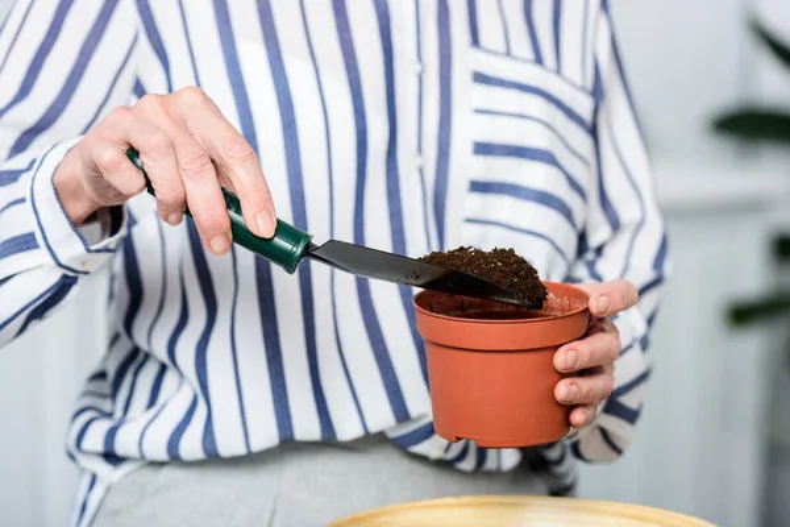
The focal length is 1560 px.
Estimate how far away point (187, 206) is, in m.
1.06
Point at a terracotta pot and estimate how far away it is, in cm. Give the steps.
Pixel: (498, 365)
Edge pixels: (448, 439), (556, 282)
Span in pixels = sqrt((556 - 448)^2 + (439 - 282)^2) = 191 px
Physical span: about 12.9 cm
Distance = focal length * physical span / span in pixels = 1560 * 12.9 / 191 = 105.4 cm
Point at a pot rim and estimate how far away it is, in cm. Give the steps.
Pixel: (504, 320)
Edge pixels: (416, 310), (589, 306)
Span in pixels = sqrt((589 - 416)^2 + (310 - 306)^2) = 173 px
Physical span: about 11.4 cm
Distance = focal length * physical span / span in pixels = 1560 * 11.4 / 173 = 102.8 cm
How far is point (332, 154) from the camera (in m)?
1.30
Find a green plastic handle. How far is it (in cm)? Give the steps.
Pixel: (244, 237)
Edge pixels: (127, 156), (302, 256)
Span in pixels = sqrt((302 - 127)^2 + (256 - 156)^2) = 202 px
Physical span: about 13.3 cm
Distance = focal length * physical span / span in pixels = 1560 * 13.3 / 202 = 102.7 cm
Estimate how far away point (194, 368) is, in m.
1.28
